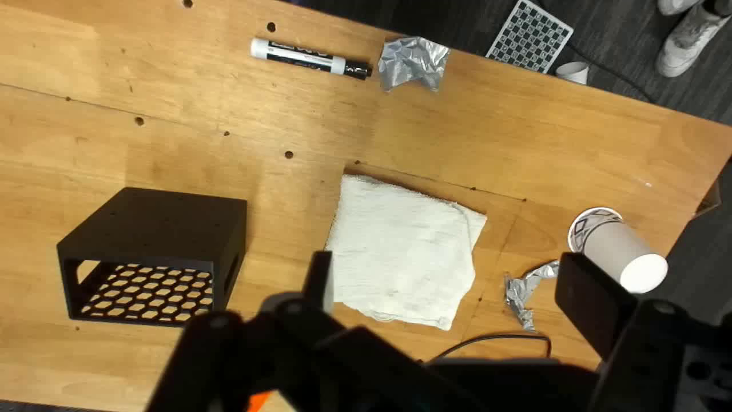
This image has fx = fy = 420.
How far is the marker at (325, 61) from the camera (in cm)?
40.7
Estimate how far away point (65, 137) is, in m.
0.445
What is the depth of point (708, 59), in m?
1.376
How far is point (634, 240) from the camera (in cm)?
47.7
